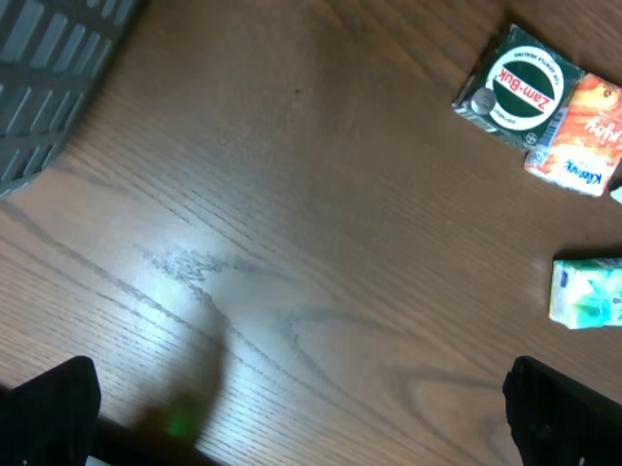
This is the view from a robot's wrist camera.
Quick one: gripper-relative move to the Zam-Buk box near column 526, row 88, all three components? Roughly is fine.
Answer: 16 centimeters right; 4 centimeters up; 23 centimeters forward
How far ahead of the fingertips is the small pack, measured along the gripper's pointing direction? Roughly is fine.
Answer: 20 centimeters
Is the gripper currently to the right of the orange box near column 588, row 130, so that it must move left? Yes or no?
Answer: no
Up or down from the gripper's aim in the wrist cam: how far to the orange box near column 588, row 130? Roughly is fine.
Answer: 1 centimeter up
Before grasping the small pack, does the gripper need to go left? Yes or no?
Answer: no
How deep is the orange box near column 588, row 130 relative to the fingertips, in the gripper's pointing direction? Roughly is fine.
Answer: 22 centimeters
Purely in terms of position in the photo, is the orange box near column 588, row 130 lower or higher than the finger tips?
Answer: higher
